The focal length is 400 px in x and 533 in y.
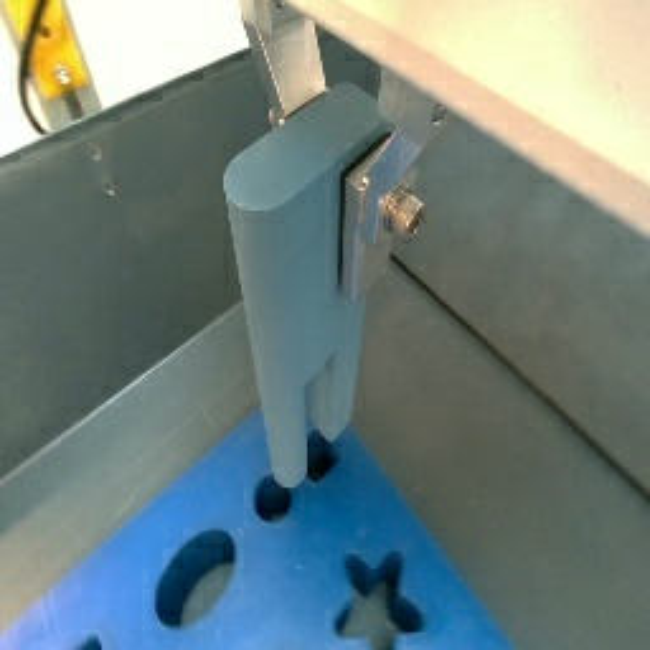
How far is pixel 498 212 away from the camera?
0.337 m

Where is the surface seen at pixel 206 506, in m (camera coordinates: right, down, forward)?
(-0.064, 0.079, 0.230)

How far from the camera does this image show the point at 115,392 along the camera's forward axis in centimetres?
32.3

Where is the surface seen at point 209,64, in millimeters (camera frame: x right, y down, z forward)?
(-80, -145, 292)

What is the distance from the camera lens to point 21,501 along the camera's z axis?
281 mm

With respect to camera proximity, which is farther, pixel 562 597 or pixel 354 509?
pixel 562 597

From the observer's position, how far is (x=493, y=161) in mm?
341

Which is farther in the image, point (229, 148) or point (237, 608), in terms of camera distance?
point (229, 148)

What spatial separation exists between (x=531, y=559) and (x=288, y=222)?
253mm

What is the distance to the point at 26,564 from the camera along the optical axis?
0.855 feet

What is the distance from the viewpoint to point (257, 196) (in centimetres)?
10.9

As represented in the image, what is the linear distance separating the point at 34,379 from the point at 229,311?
0.154 meters

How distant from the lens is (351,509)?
0.228 metres

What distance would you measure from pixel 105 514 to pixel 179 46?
0.926 ft

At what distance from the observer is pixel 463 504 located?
0.279 meters

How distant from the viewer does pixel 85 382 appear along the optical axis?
30.6cm

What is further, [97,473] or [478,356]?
[478,356]

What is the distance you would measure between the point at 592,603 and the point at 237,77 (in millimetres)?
366

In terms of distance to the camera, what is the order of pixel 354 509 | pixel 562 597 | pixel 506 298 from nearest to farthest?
pixel 354 509 → pixel 562 597 → pixel 506 298

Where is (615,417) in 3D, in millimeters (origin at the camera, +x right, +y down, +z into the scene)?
(218, 51, 287)

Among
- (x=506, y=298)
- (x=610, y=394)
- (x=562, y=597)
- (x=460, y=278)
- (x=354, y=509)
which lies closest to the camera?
(x=354, y=509)

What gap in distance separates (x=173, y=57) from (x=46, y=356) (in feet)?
0.676

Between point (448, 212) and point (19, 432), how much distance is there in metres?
0.374
